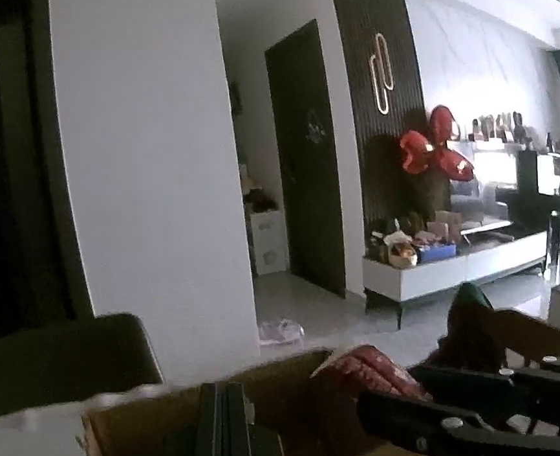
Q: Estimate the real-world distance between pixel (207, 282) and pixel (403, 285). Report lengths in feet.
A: 4.3ft
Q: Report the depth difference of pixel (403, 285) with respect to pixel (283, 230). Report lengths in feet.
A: -4.6ft
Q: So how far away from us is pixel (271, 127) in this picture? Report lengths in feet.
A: 11.9ft
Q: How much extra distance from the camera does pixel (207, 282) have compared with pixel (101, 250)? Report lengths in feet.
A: 0.6ft
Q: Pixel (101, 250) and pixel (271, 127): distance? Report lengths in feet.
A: 8.7ft
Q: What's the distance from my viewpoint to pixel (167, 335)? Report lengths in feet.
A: 4.5ft
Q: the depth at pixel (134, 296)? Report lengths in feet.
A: 4.2ft
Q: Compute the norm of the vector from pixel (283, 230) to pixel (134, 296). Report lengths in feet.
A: 8.0ft
